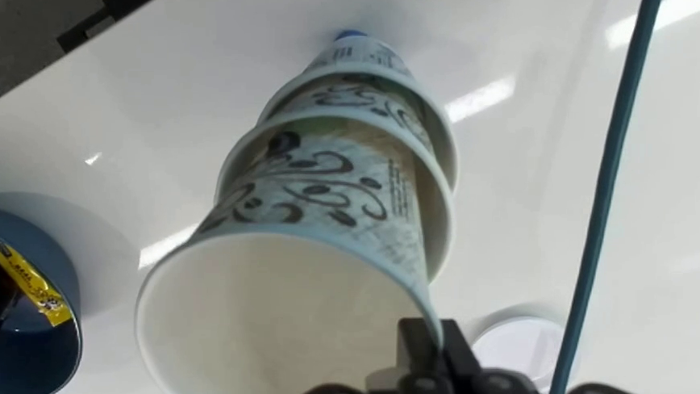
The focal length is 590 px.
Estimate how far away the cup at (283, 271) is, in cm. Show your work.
True size ≈ 9.0 cm
Opposite edges: (136, 326), (419, 221)
Apparent size = sqrt((419 - 136)^2 + (326 - 221)^2) = 302 px
Distance from the camera = focal length * true size / apparent size = 590 * 9.0 / 302 = 17.6 cm
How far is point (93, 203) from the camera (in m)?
0.455
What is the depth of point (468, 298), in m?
0.481
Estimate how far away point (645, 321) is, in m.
0.486
